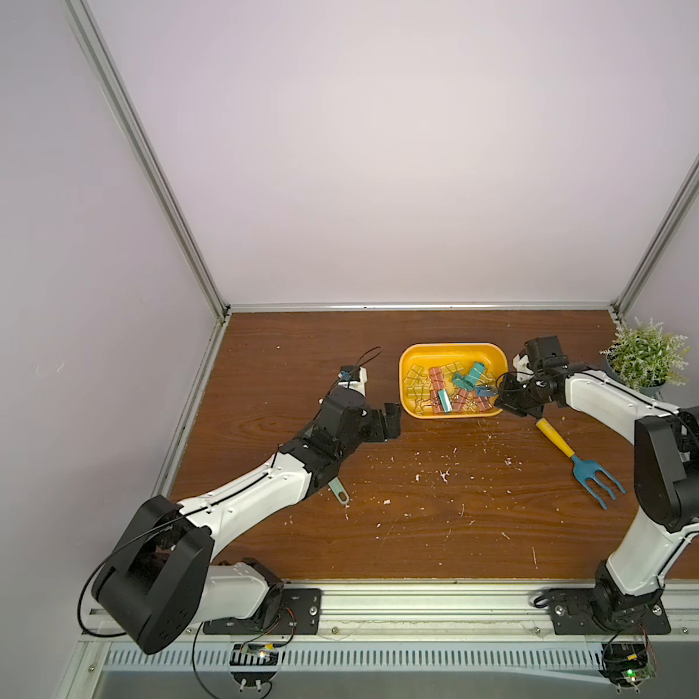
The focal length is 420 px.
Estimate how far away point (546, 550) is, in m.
0.819
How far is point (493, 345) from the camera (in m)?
0.950
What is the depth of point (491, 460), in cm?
93.3
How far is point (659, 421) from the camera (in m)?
0.518
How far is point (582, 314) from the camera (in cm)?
123.3
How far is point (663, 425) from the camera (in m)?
0.503
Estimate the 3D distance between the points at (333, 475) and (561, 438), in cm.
54.8
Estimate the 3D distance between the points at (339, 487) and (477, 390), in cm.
37.1
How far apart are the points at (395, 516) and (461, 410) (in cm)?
27.6
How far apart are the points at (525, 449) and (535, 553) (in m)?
0.216
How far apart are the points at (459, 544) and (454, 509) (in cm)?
6.6
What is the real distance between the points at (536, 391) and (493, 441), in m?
0.210
